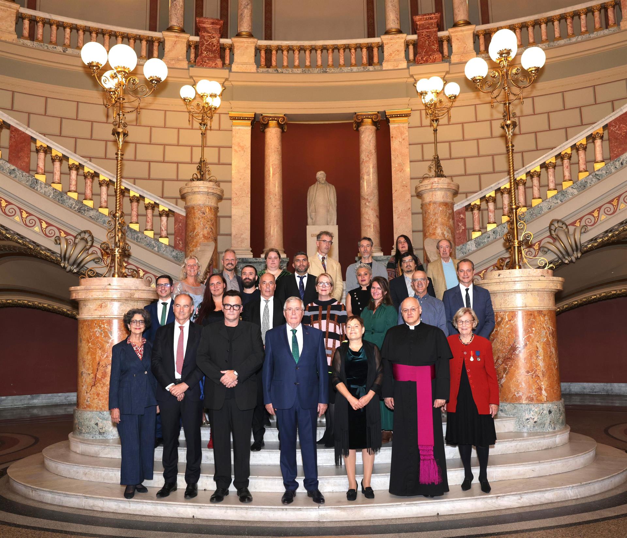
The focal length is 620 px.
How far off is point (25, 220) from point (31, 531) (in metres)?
4.68

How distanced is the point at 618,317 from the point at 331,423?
25.0 ft

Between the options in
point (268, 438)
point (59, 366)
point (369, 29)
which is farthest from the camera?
point (369, 29)

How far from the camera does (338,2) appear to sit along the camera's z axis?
502 inches

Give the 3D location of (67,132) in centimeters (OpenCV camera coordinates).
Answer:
(-439, -243, 1113)

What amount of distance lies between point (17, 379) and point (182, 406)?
23.2 ft

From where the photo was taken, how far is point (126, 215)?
1108 centimetres

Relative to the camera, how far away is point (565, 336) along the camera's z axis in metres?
11.0

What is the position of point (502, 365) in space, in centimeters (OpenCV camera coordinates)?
(174, 89, 576)

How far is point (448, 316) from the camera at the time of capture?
5.52m

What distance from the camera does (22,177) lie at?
298 inches

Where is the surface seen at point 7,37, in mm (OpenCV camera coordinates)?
(-5091, -3846, 10391)

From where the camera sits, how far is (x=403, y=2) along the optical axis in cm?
1248

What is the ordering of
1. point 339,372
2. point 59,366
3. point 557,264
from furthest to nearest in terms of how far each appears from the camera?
point 59,366
point 557,264
point 339,372

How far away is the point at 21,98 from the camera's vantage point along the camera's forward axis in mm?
10742

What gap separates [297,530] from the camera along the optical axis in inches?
153

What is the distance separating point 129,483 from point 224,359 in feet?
3.59

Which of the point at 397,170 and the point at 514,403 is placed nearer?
the point at 514,403

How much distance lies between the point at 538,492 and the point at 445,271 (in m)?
2.46

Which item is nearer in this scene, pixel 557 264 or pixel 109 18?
pixel 557 264

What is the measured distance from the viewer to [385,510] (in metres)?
4.11

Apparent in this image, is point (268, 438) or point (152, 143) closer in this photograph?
point (268, 438)

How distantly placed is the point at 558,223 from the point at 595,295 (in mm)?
3386
